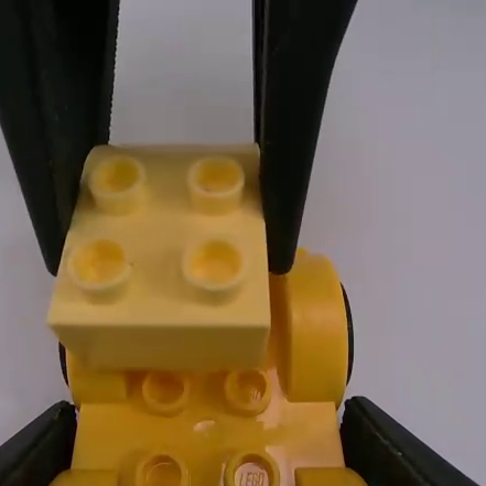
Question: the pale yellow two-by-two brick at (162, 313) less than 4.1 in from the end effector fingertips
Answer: yes

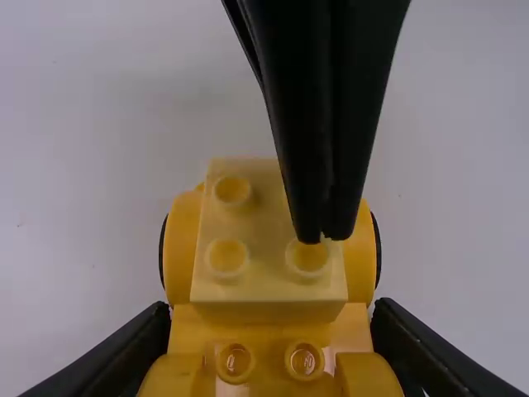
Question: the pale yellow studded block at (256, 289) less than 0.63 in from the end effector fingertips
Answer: no

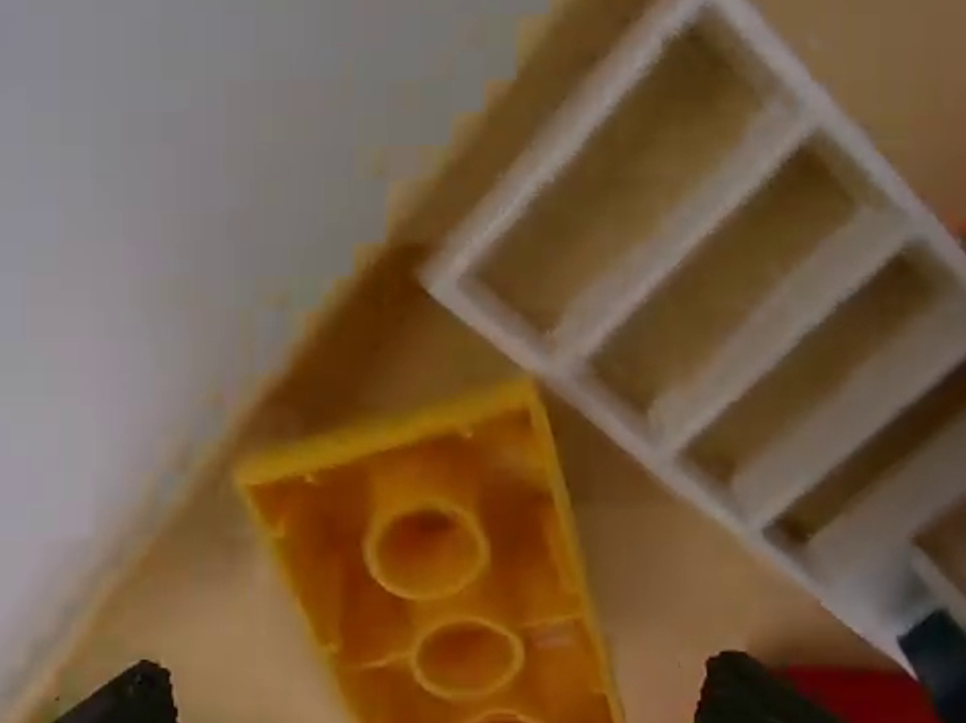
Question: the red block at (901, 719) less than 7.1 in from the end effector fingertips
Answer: yes

